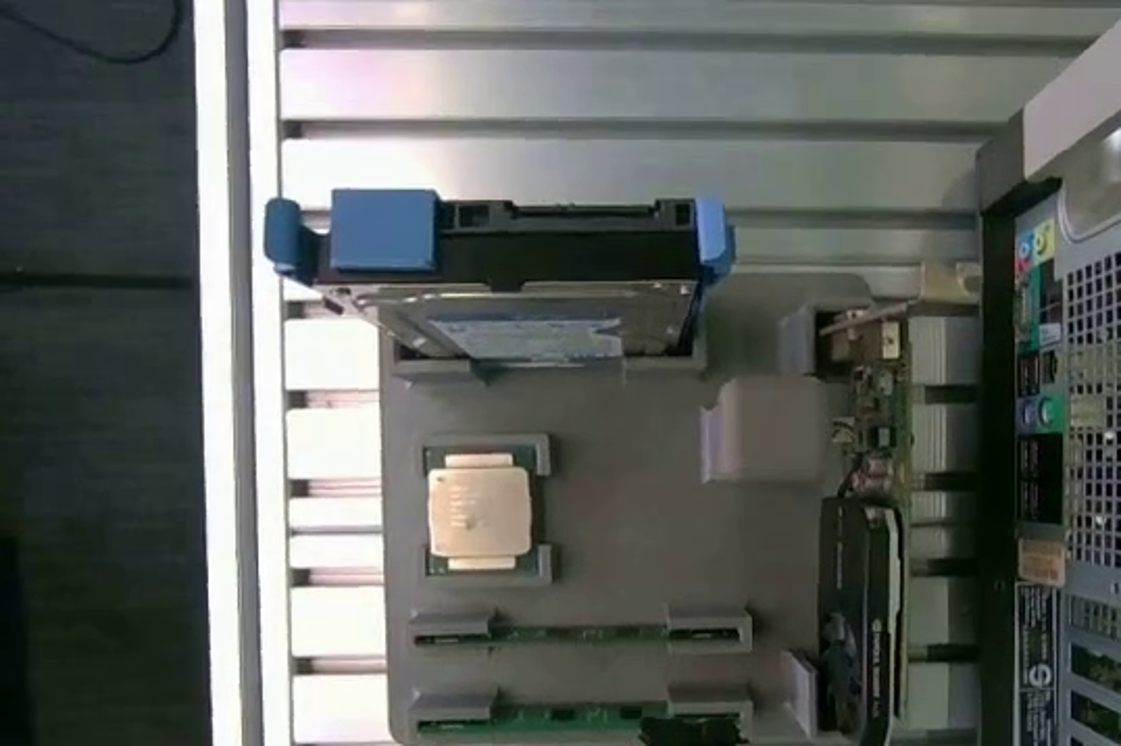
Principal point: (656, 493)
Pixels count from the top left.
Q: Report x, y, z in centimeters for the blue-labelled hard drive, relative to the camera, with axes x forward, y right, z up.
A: [21.4, -4.1, 5.4]
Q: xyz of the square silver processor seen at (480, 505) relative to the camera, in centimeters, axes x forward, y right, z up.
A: [34.9, -7.5, -0.5]
